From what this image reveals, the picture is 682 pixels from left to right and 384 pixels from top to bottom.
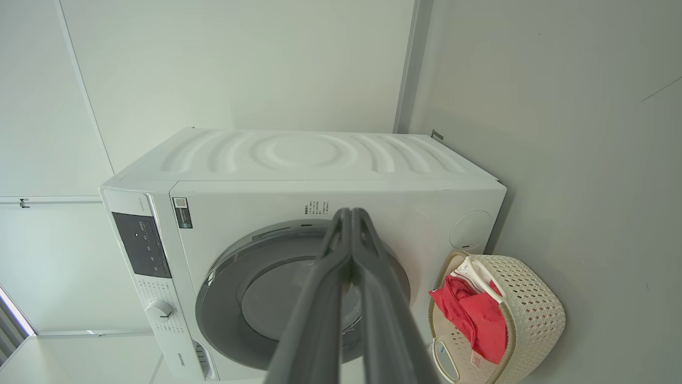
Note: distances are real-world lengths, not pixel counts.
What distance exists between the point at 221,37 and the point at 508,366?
970 millimetres

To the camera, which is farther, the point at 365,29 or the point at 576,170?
the point at 365,29

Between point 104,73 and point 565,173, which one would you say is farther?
point 104,73

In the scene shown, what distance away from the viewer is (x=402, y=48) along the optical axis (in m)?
0.790

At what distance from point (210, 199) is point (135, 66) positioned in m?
0.628

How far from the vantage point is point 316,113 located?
86.2 cm

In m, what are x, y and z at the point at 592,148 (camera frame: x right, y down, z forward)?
(0.316, -0.054, 0.328)

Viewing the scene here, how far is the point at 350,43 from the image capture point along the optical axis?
0.777 metres

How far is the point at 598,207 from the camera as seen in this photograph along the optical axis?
327mm

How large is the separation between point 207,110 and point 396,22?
0.613 metres

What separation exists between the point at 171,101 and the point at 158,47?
5.65 inches

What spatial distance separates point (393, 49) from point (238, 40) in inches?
17.56

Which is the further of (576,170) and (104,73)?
(104,73)

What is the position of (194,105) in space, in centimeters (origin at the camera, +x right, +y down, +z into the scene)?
(-43.9, -26.0, 79.2)

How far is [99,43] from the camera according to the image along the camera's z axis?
68.7cm

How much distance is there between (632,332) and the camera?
29.9cm

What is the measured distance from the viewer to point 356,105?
866 mm

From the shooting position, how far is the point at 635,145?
0.921 ft

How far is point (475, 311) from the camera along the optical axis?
43.5cm

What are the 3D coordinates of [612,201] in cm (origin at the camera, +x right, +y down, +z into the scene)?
(32.3, 1.2, 31.0)

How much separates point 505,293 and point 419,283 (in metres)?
0.163
